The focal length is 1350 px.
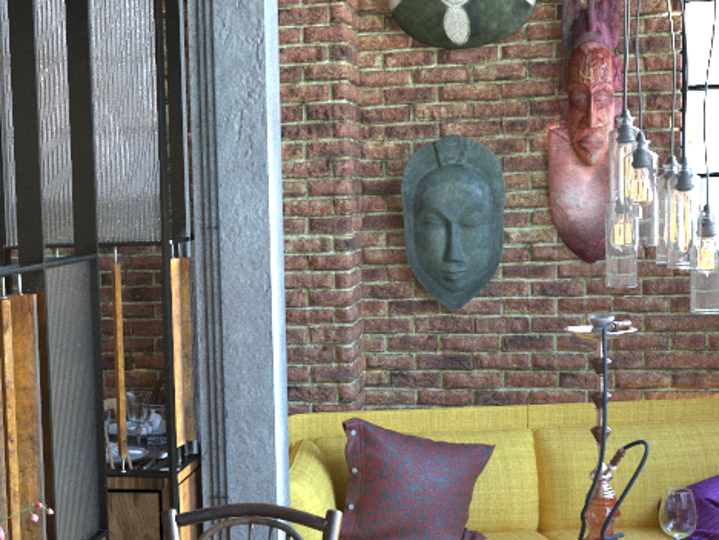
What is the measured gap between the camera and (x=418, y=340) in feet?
16.8

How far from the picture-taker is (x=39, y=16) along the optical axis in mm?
3397

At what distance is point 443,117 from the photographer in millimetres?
5047

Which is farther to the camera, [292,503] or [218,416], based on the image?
[292,503]

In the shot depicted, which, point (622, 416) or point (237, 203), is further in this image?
point (622, 416)

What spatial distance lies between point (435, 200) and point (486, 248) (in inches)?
9.9

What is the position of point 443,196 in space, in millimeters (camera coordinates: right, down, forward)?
(290, -262, 4954)

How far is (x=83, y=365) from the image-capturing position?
2.77 meters

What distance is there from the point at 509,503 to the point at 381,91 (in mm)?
1561

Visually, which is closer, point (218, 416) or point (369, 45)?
point (218, 416)

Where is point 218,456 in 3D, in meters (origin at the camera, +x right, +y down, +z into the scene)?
(-0.38, 0.51, 3.66)

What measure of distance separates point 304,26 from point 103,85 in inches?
57.7

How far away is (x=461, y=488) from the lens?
4.41m

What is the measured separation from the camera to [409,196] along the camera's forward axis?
501cm

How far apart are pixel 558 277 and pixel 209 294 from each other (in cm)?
179

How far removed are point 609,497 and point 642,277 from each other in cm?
173

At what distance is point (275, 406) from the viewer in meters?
3.65

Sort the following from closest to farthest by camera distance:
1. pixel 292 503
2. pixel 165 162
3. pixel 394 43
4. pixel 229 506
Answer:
pixel 229 506, pixel 165 162, pixel 292 503, pixel 394 43

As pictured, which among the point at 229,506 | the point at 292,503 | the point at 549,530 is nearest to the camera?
the point at 229,506

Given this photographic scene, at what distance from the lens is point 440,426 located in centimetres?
480

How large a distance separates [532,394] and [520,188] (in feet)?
2.46

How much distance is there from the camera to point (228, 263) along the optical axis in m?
3.63

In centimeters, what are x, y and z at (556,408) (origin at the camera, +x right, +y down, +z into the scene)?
(68, 48, 486)
